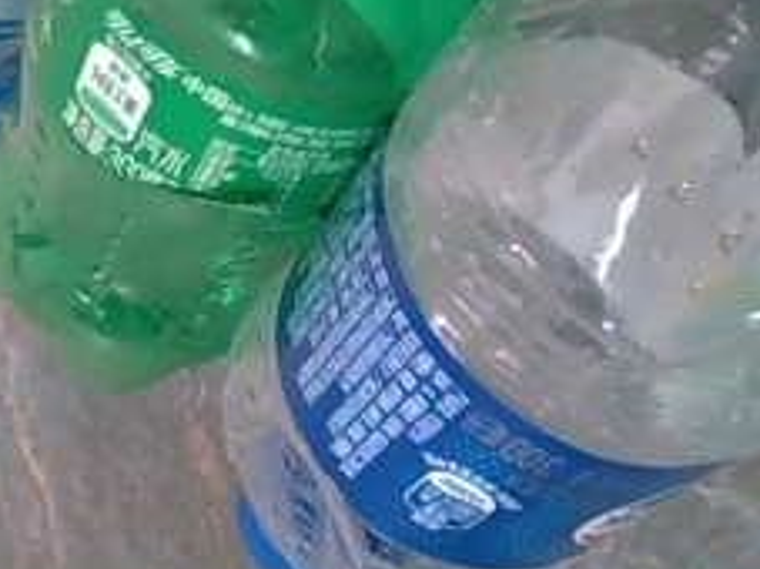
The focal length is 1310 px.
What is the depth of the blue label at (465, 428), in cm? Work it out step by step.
Real size ≈ 4.9 cm
Opposite edges: (296, 269), (586, 542)
Apparent size = √((586 − 296)² + (542 − 269)²) = 398 px
Distance = focal length × real size / apparent size = 1310 × 4.9 / 398 = 16.1 cm
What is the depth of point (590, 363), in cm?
12.1
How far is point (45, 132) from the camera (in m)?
0.192
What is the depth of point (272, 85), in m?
0.160
